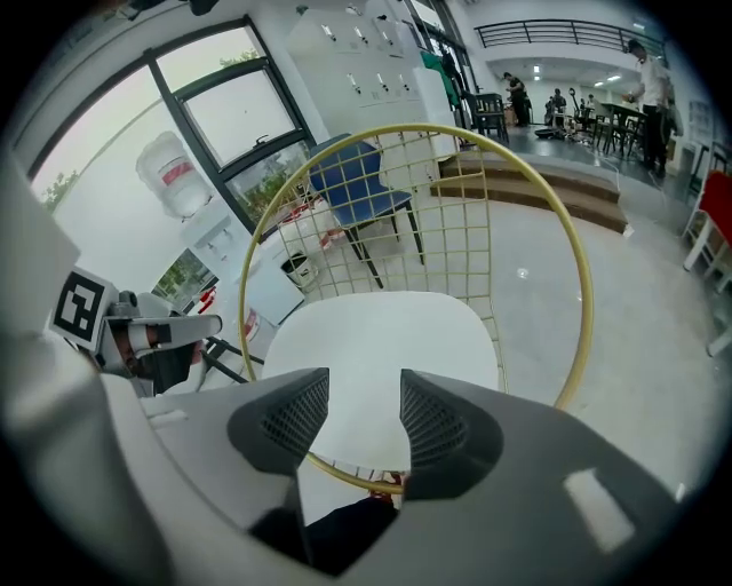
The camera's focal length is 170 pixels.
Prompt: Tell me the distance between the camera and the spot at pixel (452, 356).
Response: approx. 8.6 in

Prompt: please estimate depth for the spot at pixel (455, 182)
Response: approx. 57.8 in

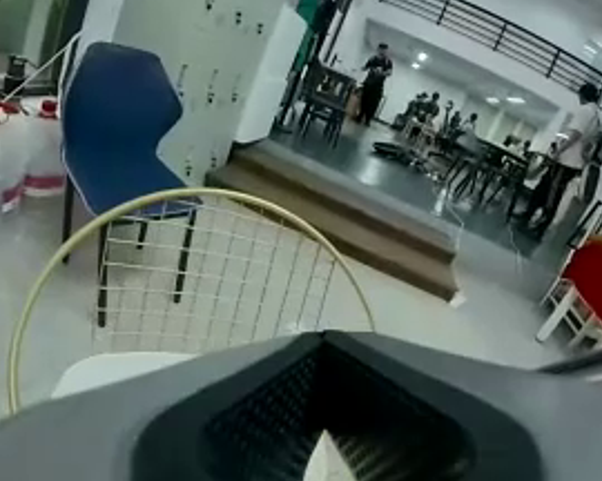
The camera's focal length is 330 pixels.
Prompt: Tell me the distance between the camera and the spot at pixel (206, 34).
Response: approx. 52.1 in

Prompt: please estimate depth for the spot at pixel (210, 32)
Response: approx. 53.1 in

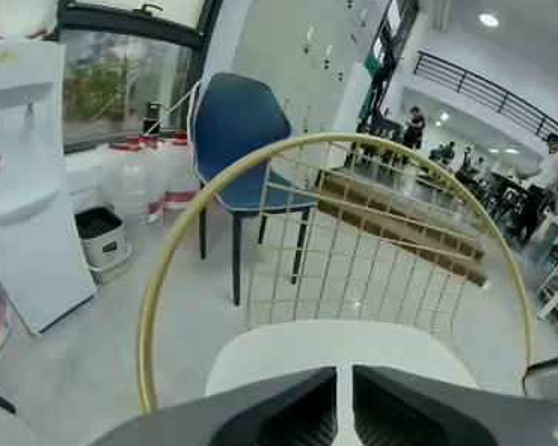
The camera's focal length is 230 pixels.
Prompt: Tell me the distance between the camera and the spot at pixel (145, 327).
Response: approx. 6.1 in

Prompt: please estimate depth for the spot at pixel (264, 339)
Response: approx. 10.7 in

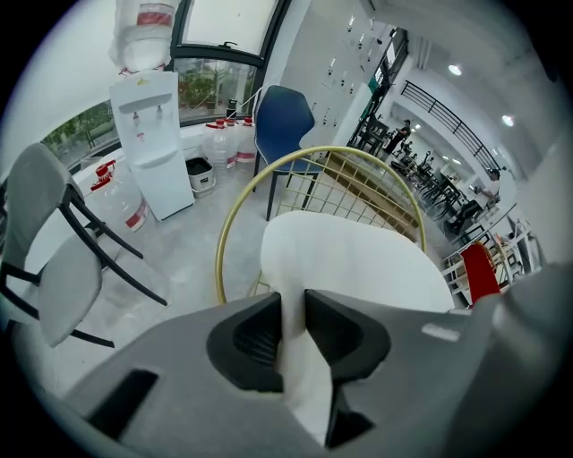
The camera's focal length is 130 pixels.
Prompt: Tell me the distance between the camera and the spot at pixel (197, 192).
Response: approx. 34.1 in

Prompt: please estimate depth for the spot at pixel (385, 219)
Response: approx. 61.3 in

